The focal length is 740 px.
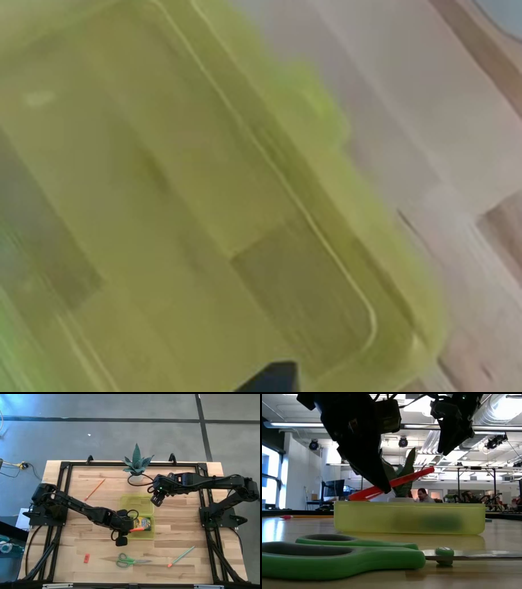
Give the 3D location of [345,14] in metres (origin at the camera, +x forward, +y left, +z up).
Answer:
(0.326, -0.038, 0.078)

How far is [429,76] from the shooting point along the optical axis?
31.6cm

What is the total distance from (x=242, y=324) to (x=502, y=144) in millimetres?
132

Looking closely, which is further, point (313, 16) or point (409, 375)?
point (313, 16)

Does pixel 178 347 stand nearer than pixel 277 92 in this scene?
Yes

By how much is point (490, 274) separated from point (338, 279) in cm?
6.2

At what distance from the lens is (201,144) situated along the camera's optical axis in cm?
31.3

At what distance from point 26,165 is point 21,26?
6.2 cm

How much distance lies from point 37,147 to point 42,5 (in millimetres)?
63

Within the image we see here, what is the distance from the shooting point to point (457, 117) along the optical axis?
310mm

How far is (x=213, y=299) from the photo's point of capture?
0.966 ft

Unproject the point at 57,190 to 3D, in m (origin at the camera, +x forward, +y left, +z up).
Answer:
(0.311, 0.080, 0.002)

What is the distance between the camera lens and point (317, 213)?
0.30 meters

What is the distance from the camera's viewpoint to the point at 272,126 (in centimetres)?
31.3

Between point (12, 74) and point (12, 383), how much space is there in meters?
0.13

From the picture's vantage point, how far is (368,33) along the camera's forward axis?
1.060ft

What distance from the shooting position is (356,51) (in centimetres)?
32.1

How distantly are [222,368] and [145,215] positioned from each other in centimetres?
6.9

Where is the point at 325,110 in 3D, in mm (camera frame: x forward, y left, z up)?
(314, -28, 36)

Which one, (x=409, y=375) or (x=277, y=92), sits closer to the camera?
(x=409, y=375)

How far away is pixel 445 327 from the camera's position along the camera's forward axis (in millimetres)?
285
